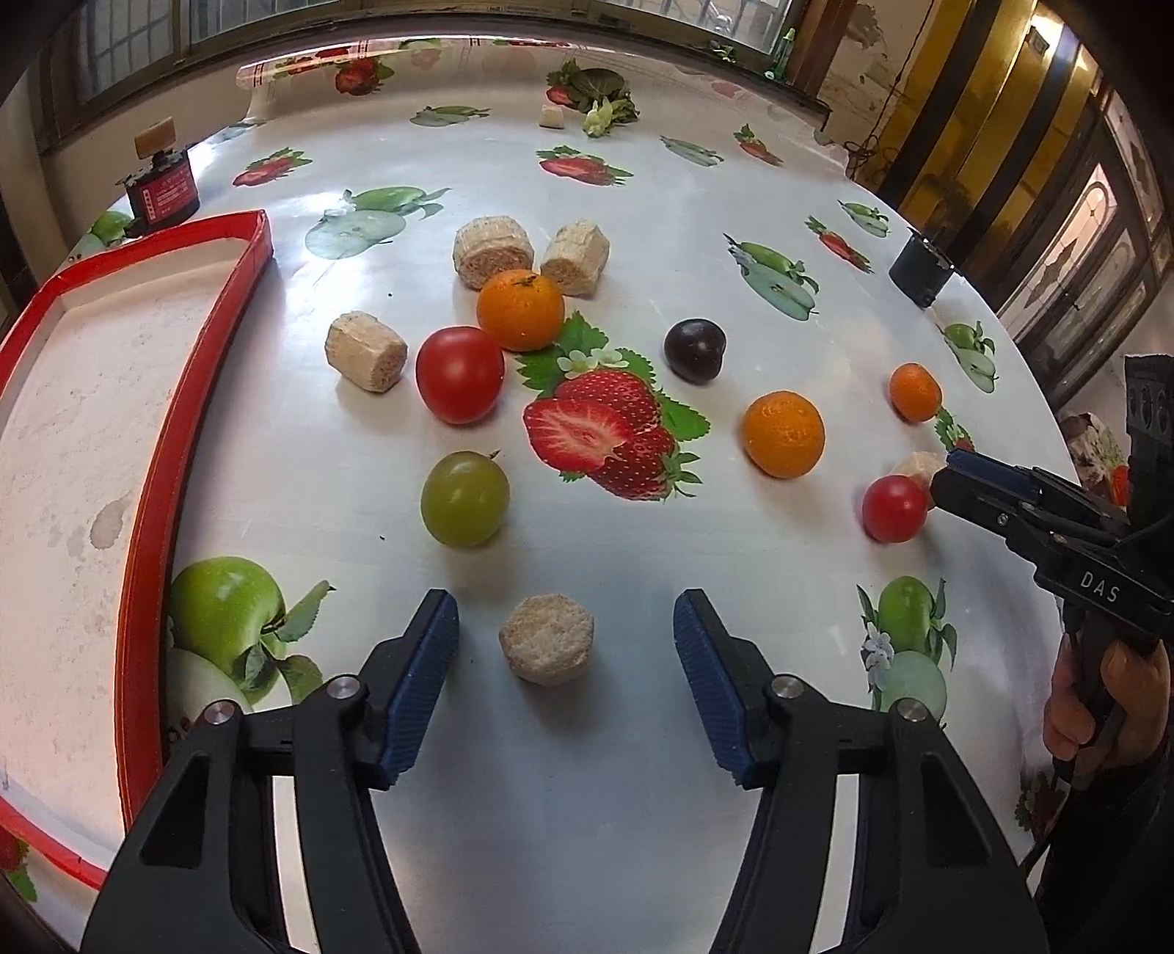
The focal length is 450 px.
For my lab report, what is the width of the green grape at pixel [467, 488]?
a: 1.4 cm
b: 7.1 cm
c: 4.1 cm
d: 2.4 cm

d

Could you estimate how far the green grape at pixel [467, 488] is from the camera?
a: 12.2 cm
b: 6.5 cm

a

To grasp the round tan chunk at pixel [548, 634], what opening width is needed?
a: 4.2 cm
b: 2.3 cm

b

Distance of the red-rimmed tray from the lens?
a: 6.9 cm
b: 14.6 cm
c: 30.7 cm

b

